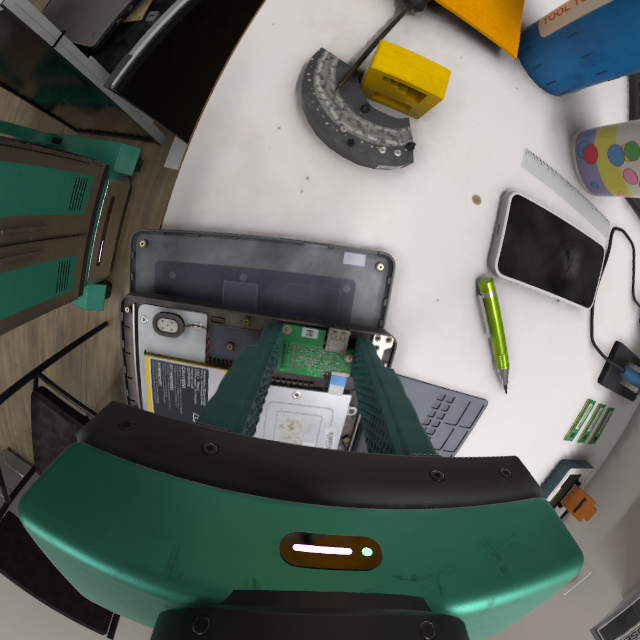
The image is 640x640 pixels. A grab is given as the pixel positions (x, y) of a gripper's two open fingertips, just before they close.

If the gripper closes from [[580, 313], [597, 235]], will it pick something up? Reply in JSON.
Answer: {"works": false, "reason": "off_balance"}

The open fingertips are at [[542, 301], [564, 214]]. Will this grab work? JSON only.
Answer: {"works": true}

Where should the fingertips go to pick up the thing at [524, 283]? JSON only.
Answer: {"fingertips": [[542, 302], [562, 212]]}

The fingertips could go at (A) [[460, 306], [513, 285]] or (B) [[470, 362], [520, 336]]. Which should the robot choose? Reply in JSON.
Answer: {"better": "B", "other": "blocked"}

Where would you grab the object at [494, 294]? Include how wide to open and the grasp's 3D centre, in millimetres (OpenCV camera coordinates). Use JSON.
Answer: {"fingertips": [[477, 349], [509, 331]], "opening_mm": 37, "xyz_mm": [155, 18, 239]}

